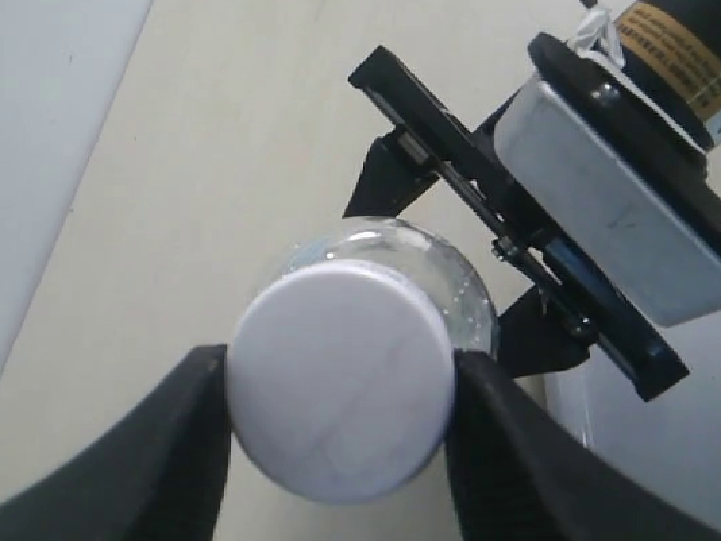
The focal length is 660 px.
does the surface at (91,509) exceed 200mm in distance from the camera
nope

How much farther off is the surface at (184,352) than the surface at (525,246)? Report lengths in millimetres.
144mm

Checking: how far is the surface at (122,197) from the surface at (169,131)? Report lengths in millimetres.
53mm

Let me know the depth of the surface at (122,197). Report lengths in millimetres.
425mm

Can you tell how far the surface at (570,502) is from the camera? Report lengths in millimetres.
75mm

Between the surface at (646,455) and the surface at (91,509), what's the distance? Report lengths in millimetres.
275mm

